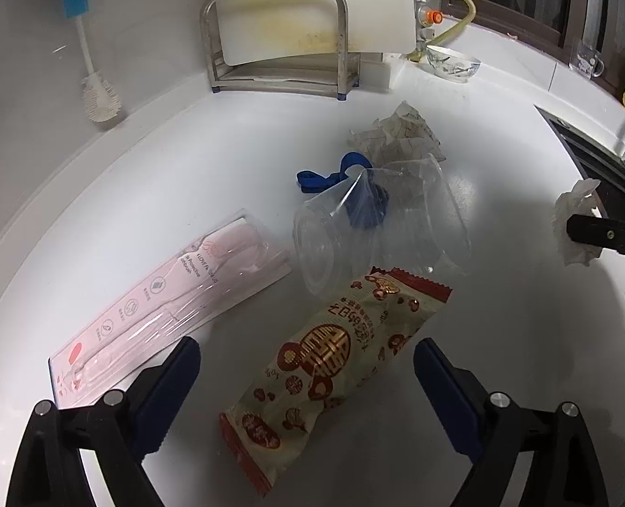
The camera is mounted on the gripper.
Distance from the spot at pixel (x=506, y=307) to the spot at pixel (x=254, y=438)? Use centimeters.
around 16.2 cm
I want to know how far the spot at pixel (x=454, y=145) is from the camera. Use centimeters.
around 27.1 cm
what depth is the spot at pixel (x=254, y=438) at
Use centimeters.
around 9.2 cm
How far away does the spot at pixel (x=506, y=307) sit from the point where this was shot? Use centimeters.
around 14.8 cm
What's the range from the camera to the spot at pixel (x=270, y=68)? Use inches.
around 14.6 in
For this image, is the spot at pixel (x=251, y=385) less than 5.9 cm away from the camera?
no
